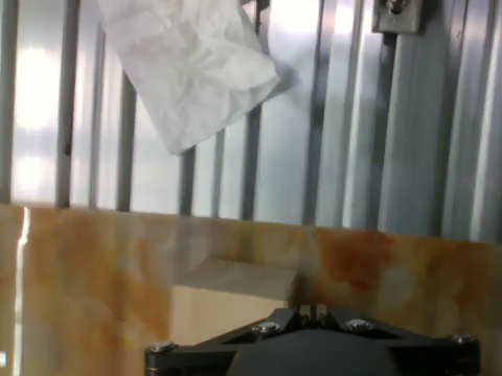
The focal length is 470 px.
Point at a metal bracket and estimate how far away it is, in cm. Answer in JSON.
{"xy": [395, 21], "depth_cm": 28.1}
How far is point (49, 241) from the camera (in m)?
0.307
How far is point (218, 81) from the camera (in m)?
0.290
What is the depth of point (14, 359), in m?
0.315
